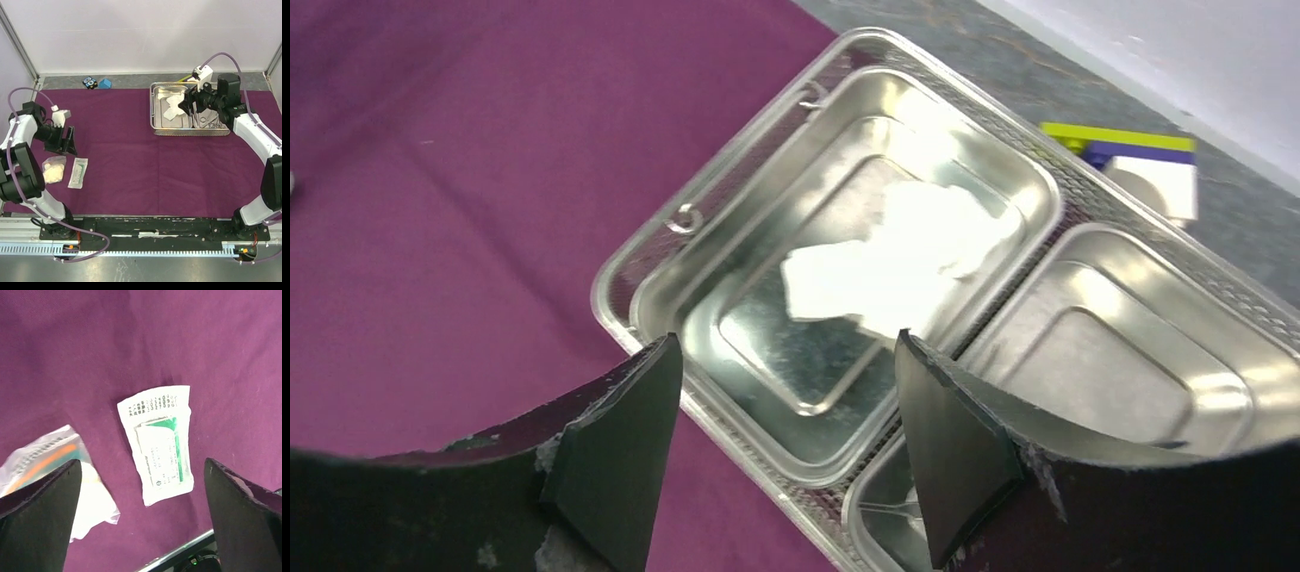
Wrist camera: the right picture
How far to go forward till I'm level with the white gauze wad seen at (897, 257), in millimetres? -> 150mm
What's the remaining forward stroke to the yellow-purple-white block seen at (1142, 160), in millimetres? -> 190mm
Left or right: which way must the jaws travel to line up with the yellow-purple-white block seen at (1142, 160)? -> right
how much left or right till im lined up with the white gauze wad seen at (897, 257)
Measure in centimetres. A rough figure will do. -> right by 7cm
